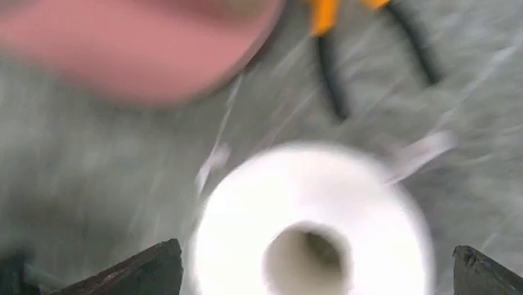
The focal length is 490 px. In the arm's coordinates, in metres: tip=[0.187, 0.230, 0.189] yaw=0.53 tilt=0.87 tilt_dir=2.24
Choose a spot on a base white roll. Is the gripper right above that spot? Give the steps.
Base white roll: pixel (311, 245)
Where the gripper would land: (343, 234)
Offset right in the image ~ -0.018 m
Offset up in the image ~ -0.007 m
Image right, in the arm's axes = (cos(yaw), sin(yaw)) = (cos(0.53), sin(0.53)) = (0.863, 0.506)
Image up, in the arm's axes = (-sin(yaw), cos(yaw)) = (-0.506, 0.863)
Move = offset right * image right + offset up * image up = -0.018 * (0.863, 0.506) + (-0.007) * (-0.506, 0.863) = (-0.012, -0.015) m
Target = tip + move = (0.187, 0.230) + (-0.012, -0.015) = (0.175, 0.215) m
Distance to move = sqrt((-0.012)**2 + (-0.015)**2) = 0.019 m
Lined up (within 0.02 m)? 0.019 < 0.02, so yes
